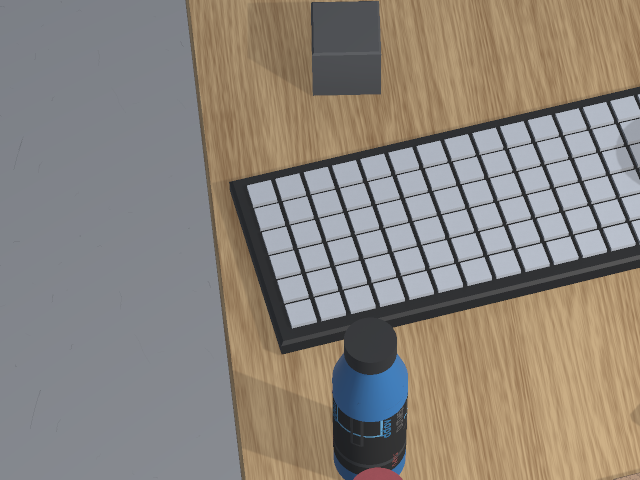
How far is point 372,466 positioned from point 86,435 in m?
1.137

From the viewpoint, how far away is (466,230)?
1.578 meters

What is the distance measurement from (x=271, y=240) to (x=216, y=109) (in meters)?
0.125

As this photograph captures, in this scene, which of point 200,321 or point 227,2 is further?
point 200,321

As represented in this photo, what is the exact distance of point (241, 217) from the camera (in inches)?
62.66

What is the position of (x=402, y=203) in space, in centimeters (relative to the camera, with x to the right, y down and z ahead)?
(5.3, -2.3, 159.4)

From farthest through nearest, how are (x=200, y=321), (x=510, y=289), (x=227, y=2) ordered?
(x=200, y=321), (x=227, y=2), (x=510, y=289)

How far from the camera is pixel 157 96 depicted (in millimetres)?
2821

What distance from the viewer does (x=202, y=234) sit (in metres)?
2.713

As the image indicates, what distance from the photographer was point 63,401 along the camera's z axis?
8.518ft

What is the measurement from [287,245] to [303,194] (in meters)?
0.042

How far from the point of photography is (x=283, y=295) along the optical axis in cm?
155.2

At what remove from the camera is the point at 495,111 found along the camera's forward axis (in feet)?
5.422

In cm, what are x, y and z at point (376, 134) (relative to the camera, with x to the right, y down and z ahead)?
(3.7, -7.0, 164.3)

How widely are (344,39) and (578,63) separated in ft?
0.539

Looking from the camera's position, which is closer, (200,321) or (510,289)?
(510,289)

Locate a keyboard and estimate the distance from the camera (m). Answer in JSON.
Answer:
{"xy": [446, 220], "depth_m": 1.583}

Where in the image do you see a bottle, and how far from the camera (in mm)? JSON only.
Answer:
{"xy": [369, 401], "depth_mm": 1414}

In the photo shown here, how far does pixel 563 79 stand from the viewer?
1667 mm
